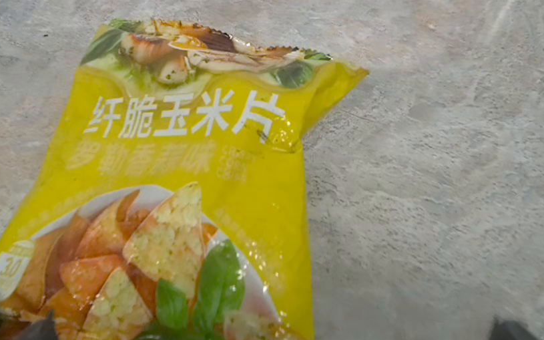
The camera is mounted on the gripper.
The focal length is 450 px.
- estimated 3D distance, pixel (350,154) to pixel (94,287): 12.5 cm
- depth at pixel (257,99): 15.1 cm
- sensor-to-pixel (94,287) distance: 15.5 cm
